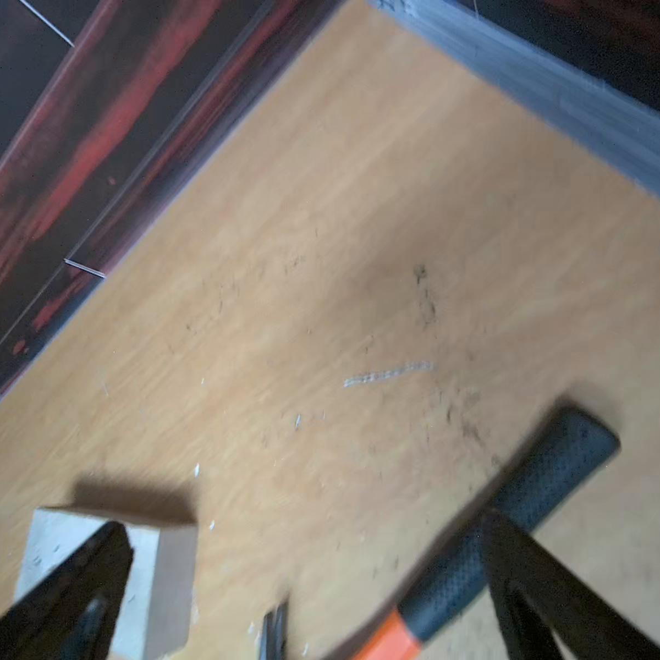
Getting the TCP in line with the wooden block takes 10 centimetres to the left and 21 centimetres down.
Ignoring sideways offset, the wooden block is ahead of the fingertips along the tool axis by 8 centimetres.
